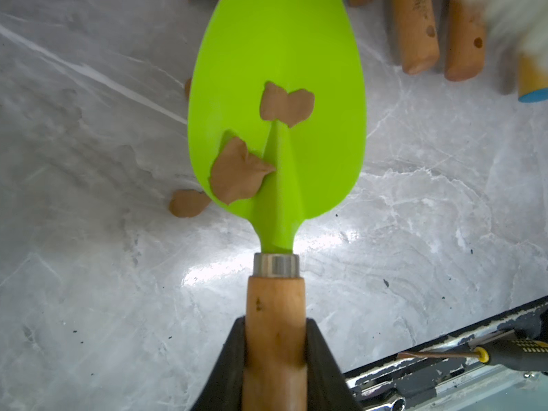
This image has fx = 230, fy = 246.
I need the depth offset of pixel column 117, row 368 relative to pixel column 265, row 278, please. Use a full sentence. The additional distance from the camera to pixel column 117, row 368, beyond pixel column 265, row 278, is 9.1 cm.
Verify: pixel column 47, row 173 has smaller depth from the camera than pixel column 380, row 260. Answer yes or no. Yes
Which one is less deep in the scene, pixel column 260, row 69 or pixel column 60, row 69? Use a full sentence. In this photo, of pixel column 260, row 69 and pixel column 60, row 69, the one closer to the camera is pixel column 260, row 69.
